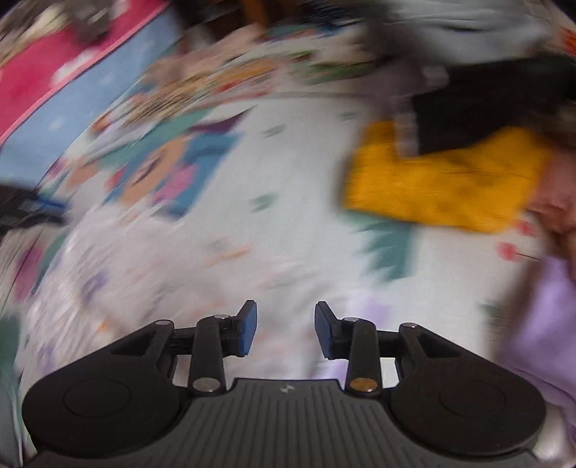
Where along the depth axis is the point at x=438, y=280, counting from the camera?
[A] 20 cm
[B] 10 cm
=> [A]
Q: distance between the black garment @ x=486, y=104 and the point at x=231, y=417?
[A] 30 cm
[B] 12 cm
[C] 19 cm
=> [A]
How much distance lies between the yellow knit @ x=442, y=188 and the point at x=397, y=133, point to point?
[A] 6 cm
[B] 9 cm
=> [B]
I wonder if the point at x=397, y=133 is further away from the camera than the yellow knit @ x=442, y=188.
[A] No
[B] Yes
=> [B]
